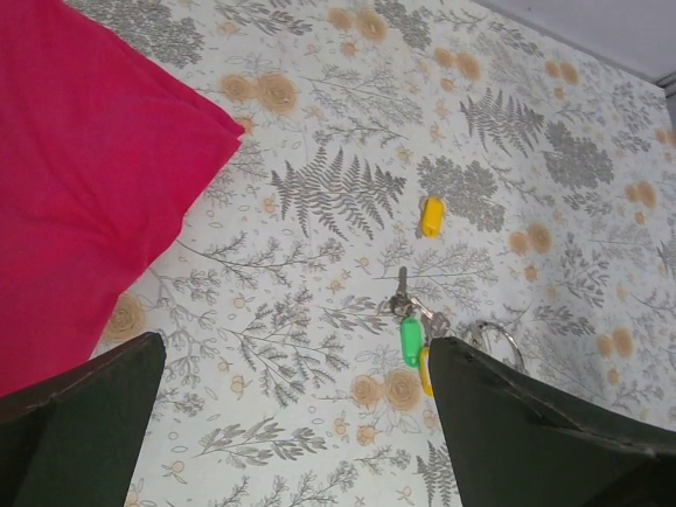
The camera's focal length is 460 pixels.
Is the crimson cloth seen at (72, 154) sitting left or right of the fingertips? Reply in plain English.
Aligning the TCP with the crimson cloth requires a shift to the left.
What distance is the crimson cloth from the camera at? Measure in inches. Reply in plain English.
In camera coordinates, the crimson cloth has a depth of 13.1 inches.
